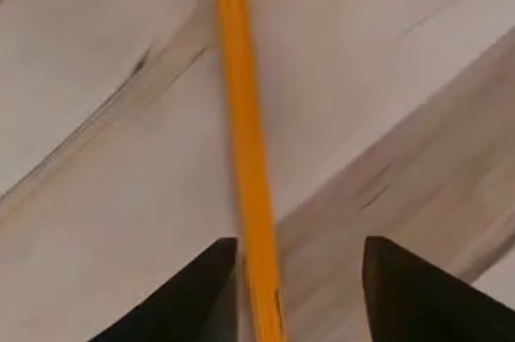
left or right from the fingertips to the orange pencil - left
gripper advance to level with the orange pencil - 3.5 centimetres
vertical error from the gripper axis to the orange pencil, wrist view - up 4.1 centimetres
